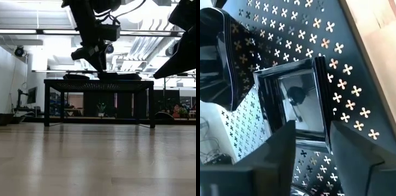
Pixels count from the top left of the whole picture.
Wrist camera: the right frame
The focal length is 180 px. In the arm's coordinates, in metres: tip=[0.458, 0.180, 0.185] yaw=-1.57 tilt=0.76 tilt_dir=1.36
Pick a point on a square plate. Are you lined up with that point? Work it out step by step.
Square plate: at (295, 106)
Going straight down, the gripper lands at: (342, 118)
Gap right in the image: about -0.033 m
Gap up in the image: about 0.007 m
Image right, in the arm's axes = (cos(yaw), sin(yaw)) = (cos(-1.57), sin(-1.57)) = (0.001, -1.000)
Image up, in the arm's axes = (-sin(yaw), cos(yaw)) = (1.000, 0.001)
Move = gap right * image right + gap up * image up = -0.033 * (0.001, -1.000) + 0.007 * (1.000, 0.001) = (0.007, 0.033) m
Goal = tip + move = (0.458, 0.180) + (0.007, 0.033) = (0.465, 0.213) m
Length of the move = sqrt(0.007^2 + 0.033^2) = 0.034 m
Lined up (within 0.02 m)? 0.034 >= 0.02, so no
